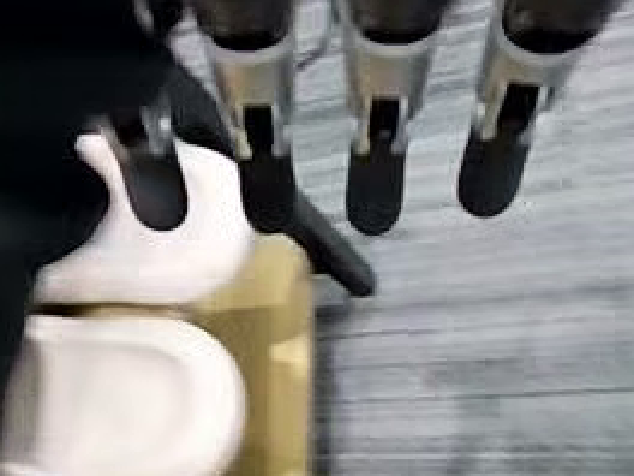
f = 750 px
What is the depth value of point (392, 284) in cm? Reply in plain English. Answer: Maybe 80.7 cm.
does the camera sit more than 100 cm from point (611, 239)
Yes or no? Answer: No
If I drew a straight line from point (27, 431) to point (265, 27), how long would it be in cm? Reply in plain English. Answer: Straight line: 25.0 cm.
